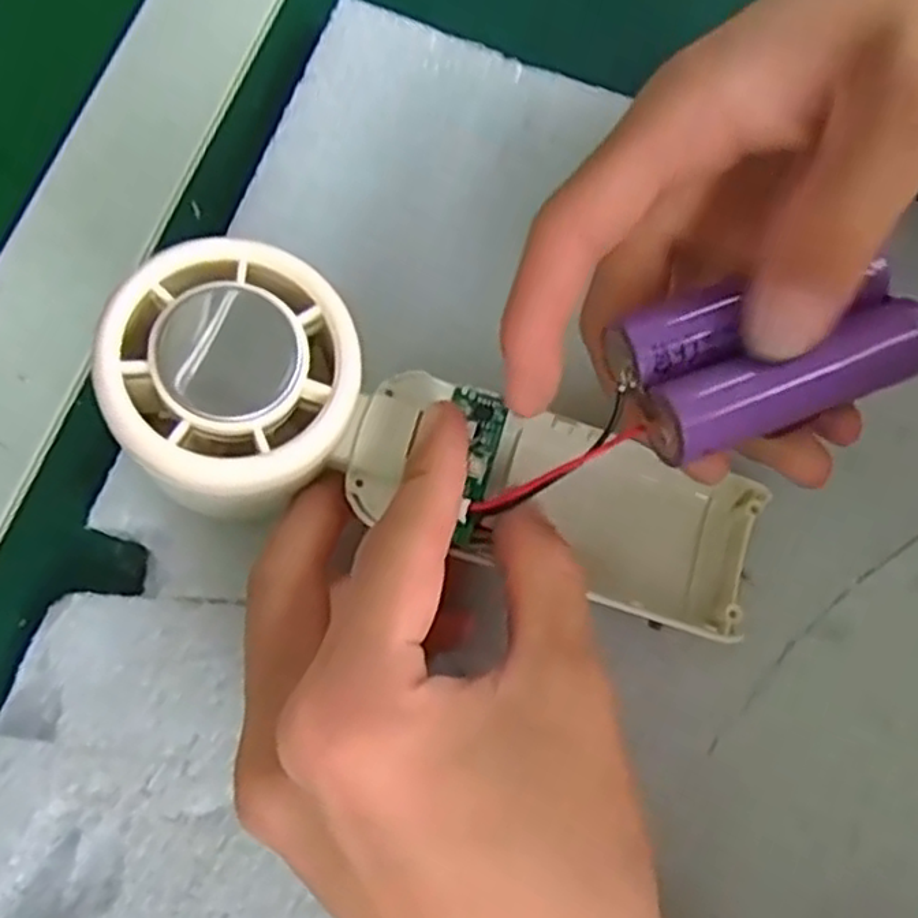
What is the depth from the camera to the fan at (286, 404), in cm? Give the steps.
Opposite edges: (93, 340), (764, 507)
Physical span across the view ≈ 16.9 cm
Span in pixels = √((764 - 93)² + (507 - 340)²) = 691 px
Focal length ≈ 860 px
Distance = focal length · physical span / span in pixels = 860 · 16.9 / 691 = 21.0 cm
